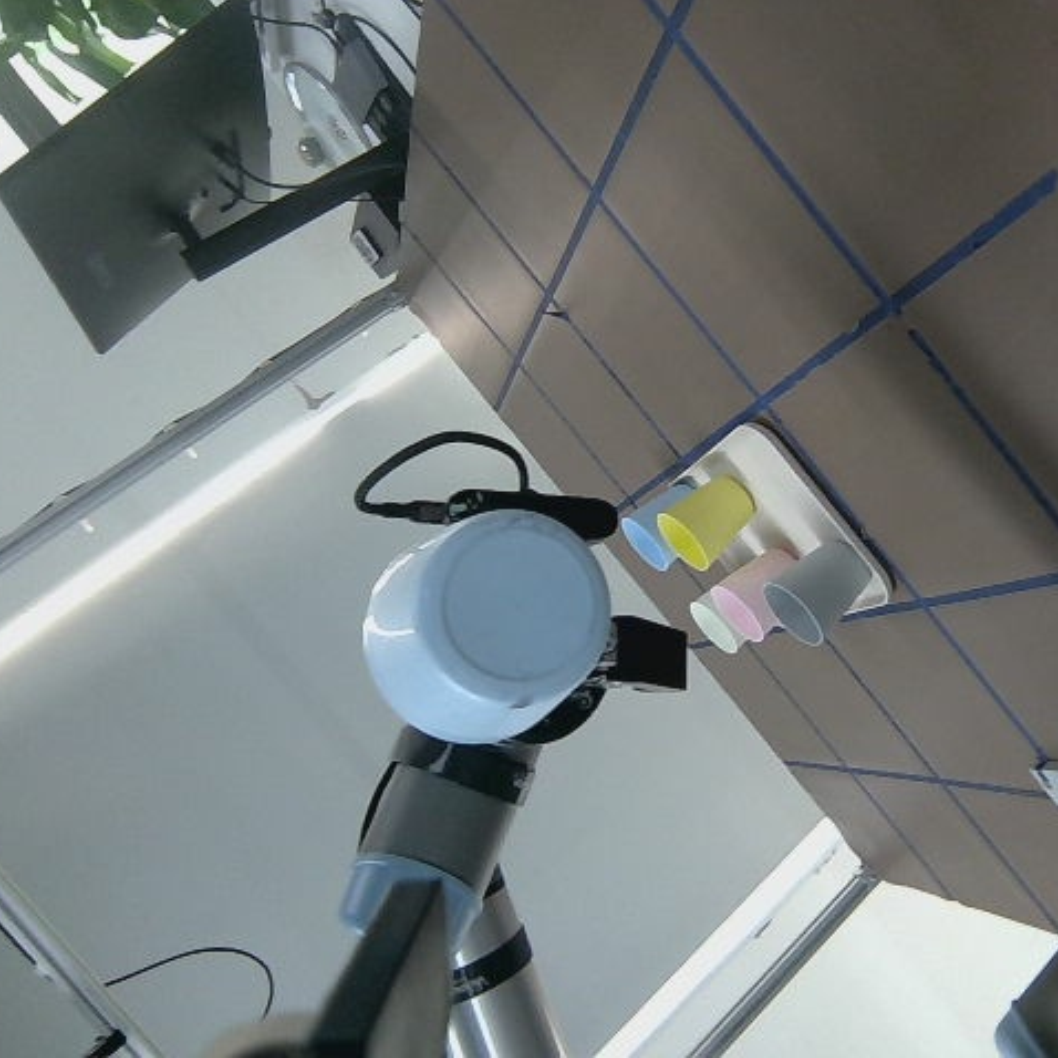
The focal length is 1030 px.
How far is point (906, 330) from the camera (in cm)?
71.9
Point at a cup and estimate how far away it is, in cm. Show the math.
Location: (698, 525)
Edges: (673, 549), (747, 490)
Span in pixels = √((747 − 673)² + (549 − 490)²) = 95 px
Actual span ≈ 10.0 cm
Depth = focal length × actual span / span in pixels = 1030 × 10.0 / 95 = 108.4 cm
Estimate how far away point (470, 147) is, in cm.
105.9
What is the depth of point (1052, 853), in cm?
108.3
